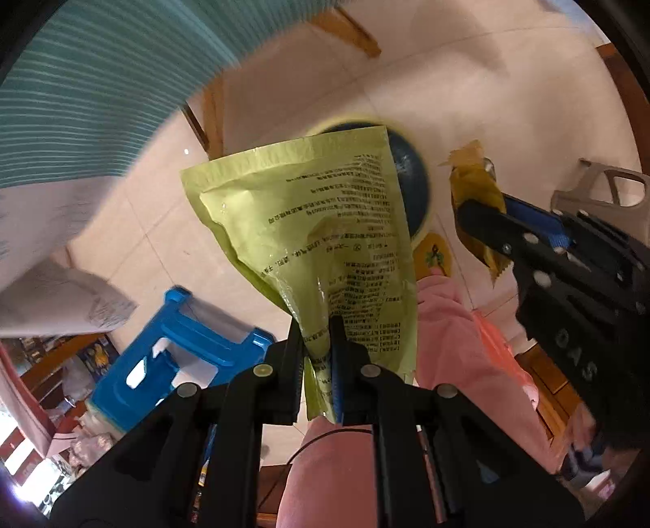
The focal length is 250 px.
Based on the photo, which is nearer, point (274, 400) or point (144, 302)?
point (274, 400)

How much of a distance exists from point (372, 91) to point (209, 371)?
1.08m

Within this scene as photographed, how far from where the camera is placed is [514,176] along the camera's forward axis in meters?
0.55

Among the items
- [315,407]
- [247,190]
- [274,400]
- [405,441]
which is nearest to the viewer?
[405,441]

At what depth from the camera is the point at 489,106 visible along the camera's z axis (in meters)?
0.50

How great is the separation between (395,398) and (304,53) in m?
0.77

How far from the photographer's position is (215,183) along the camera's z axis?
0.14 meters

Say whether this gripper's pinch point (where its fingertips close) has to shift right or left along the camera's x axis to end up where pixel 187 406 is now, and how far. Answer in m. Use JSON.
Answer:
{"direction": "left", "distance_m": 0.040}

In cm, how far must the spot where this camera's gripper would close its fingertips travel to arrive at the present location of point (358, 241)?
4.8

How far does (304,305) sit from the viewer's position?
0.11 m

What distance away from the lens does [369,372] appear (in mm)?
76

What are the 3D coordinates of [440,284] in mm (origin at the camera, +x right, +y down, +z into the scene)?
(268, 60, 510)

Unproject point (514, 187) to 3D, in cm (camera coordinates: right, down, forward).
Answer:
(57.4, -20.6, 55.7)

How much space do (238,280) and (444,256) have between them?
1.948 ft

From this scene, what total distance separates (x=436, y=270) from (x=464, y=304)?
0.674 feet

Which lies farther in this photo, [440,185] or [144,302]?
[144,302]

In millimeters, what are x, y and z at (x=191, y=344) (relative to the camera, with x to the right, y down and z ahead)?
(-349, 236, 584)

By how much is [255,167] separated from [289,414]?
0.432 feet

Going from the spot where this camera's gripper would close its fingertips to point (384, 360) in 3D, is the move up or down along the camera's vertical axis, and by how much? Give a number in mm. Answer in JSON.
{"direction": "down", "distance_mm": 24}

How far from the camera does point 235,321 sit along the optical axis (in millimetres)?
772

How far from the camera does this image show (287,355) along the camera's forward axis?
0.09 meters

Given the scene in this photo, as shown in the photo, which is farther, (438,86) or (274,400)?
(438,86)

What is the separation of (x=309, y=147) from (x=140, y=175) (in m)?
0.85

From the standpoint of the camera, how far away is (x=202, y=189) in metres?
0.14

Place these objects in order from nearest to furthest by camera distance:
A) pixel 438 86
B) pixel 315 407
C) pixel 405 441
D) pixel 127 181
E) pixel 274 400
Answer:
1. pixel 405 441
2. pixel 274 400
3. pixel 315 407
4. pixel 438 86
5. pixel 127 181

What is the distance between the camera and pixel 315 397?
109 millimetres

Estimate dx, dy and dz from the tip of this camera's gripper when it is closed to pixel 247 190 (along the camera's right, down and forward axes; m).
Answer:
(-0.041, -0.072, 0.002)
